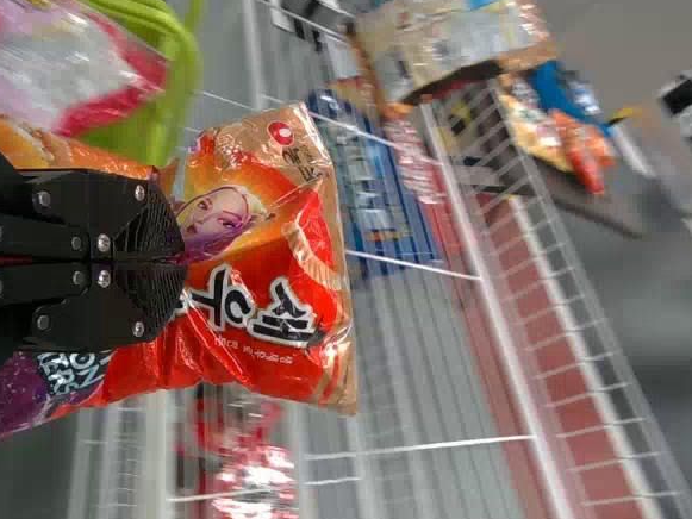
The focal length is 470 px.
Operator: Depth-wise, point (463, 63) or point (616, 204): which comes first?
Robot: point (463, 63)
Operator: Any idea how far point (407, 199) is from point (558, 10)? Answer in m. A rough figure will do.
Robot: 1.6
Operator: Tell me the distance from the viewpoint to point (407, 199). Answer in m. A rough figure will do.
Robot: 0.6
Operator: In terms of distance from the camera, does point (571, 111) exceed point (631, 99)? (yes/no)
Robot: no
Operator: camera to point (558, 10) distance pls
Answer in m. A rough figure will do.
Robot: 1.7
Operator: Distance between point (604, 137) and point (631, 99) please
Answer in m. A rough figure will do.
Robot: 0.7
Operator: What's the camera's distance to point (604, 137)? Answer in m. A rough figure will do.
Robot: 1.6
